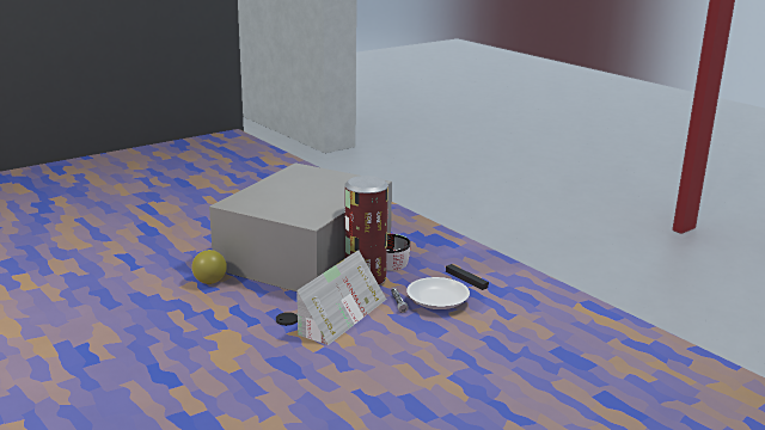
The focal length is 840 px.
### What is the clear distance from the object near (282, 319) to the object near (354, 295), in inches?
0.6

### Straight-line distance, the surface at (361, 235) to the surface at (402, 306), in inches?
3.9

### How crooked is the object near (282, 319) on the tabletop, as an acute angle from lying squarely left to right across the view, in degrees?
57

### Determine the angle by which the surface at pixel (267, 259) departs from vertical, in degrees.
0

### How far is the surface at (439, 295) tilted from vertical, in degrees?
89

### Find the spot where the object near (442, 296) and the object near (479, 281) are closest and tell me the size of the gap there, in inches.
1.1

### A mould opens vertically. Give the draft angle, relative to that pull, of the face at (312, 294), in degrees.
36

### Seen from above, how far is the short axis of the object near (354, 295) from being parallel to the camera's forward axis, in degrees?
59

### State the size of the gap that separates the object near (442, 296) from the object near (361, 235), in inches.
1.6

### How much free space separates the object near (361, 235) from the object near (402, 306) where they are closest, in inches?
1.0

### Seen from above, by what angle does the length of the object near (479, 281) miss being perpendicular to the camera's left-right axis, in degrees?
40

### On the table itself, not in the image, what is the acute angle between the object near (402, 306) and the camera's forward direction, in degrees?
13

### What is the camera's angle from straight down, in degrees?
68

